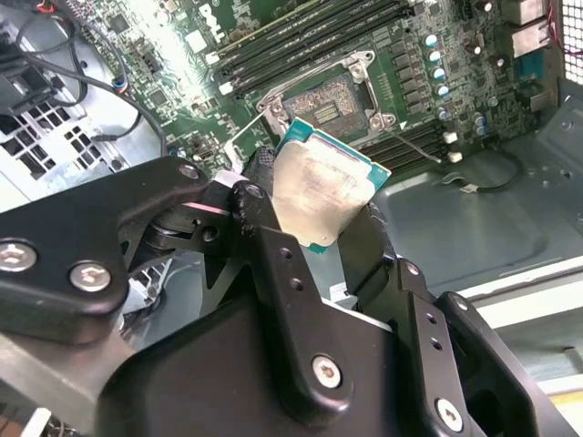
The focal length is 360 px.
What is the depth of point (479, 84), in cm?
28.8
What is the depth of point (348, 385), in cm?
6.2
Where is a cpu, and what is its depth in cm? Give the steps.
Position in the image: (323, 187)
Opposite edges: (273, 164), (355, 213)
Span in pixels = √((355 - 273)² + (213 - 164)²) = 96 px
Real span ≈ 4.0 cm
Depth = focal length × real span / span in pixels = 360 × 4.0 / 96 = 15.0 cm
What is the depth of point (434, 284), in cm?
24.3
